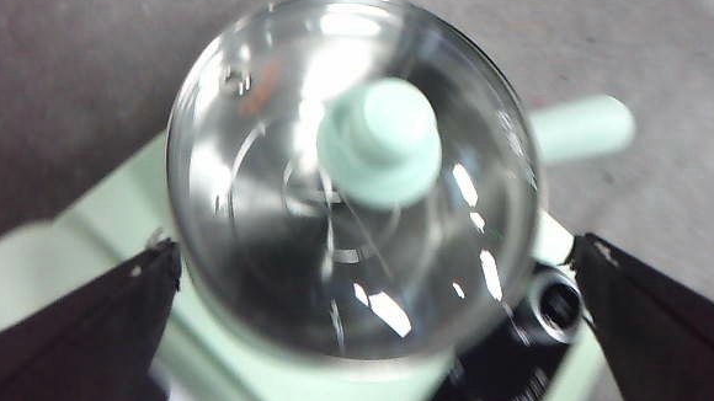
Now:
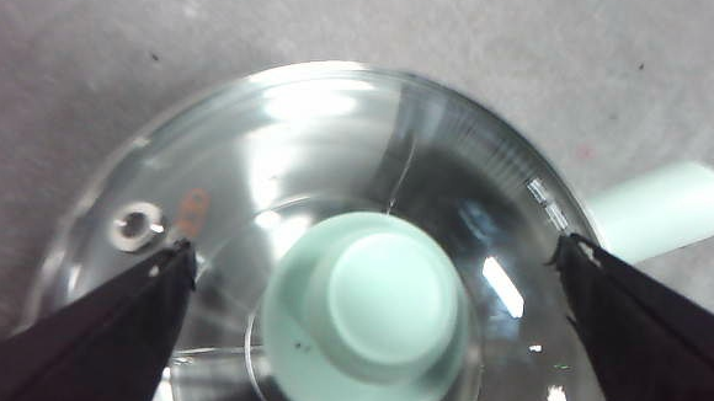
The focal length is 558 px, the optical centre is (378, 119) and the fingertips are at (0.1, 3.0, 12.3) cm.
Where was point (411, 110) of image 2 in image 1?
[411, 34]
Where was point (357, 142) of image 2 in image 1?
[371, 57]
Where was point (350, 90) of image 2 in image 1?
[371, 15]
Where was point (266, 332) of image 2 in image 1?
[317, 143]
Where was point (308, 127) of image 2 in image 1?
[339, 41]
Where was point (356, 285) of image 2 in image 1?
[380, 107]
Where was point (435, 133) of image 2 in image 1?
[428, 53]
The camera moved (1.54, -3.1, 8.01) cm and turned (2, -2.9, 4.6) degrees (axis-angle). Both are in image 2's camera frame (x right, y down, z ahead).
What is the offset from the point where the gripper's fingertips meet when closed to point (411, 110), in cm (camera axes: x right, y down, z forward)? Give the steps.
Match in image 1: (411, 34)
Lens distortion: small
Without the rotation = (411, 34) rotated by (-2, 2.9, -4.6) degrees = (433, 50)
Shift in y = 50 - 110 = -60 px
Pixels from centre = 50 - 119 = -69 px
Depth = (focal length · move down - pixels from centre · move ahead) / shift = (558 · (-3.1) - (-69) · 8.01) / (-60) = (-1729.8 - (-552.69)) / (-60) = -1177.11 / (-60) = 19.6 cm
Right of the camera = (x - centre x) · depth / focal length = (411 - 378) · 19.6 / 558 = 1.2 cm
Down from the camera = (y - centre y) · depth / focal length = (110 - 119) · 19.6 / 558 = -0.3 cm
From the fingertips = (right, down, depth) - fingertips = (1.2, -0.3, 19.6) - (0.1, 3.0, 12.3) = (1.1, -3.3, 7.3) cm
Would the fingertips close on that exact spot? no
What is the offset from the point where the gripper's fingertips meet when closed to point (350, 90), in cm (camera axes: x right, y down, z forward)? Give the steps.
Match in image 1: (371, 15)
Lens distortion: small
Without the rotation = (371, 15) rotated by (-2, 2.9, -4.6) degrees = (392, 35)
Shift in y = 35 - 90 = -55 px
Pixels from centre = 35 - 119 = -84 px
Depth = (focal length · move down - pixels from centre · move ahead) / shift = (558 · (-3.1) - (-84) · 8.01) / (-55) = (-1729.8 - (-672.84)) / (-55) = -1056.96 / (-55) = 19.2 cm
Right of the camera = (x - centre x) · depth / focal length = (350 - 378) · 19.2 / 558 = -1.0 cm
Down from the camera = (y - centre y) · depth / focal length = (90 - 119) · 19.2 / 558 = -1.0 cm
From the fingertips = (right, down, depth) - fingertips = (-1.0, -1.0, 19.2) - (0.1, 3.0, 12.3) = (-1.1, -4.0, 6.9) cm
Would the fingertips close on that exact spot? no
